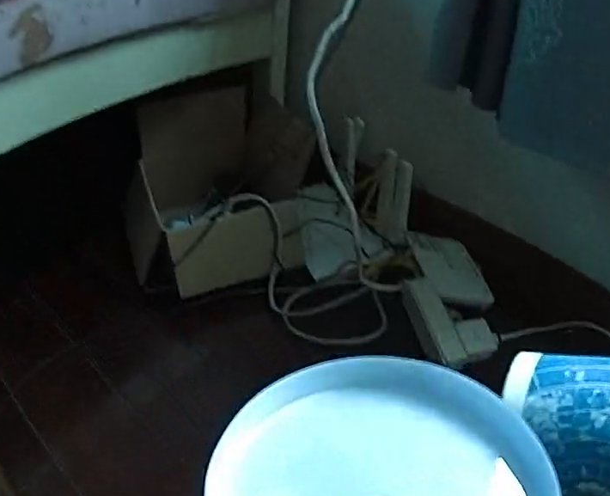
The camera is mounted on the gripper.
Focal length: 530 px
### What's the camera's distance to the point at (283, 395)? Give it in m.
0.106 m.

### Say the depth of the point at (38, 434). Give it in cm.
57.3 cm.

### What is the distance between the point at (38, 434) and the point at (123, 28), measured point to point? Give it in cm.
55.2 cm.

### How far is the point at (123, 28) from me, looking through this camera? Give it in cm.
68.0 cm.

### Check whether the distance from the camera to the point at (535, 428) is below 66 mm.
No.

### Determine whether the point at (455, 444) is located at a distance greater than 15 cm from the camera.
No.

